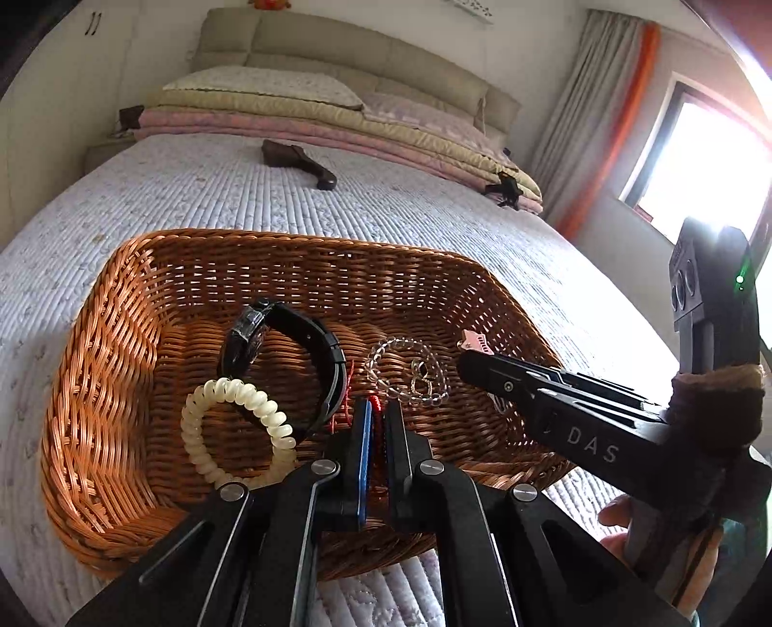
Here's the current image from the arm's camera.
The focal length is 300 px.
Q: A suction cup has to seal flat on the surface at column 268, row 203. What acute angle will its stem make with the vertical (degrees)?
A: 0 deg
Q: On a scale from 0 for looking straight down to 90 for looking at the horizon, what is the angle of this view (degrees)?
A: 54 deg
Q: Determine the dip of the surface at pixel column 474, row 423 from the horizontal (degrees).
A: 6 deg
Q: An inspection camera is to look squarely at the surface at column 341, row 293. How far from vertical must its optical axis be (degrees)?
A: 70 deg
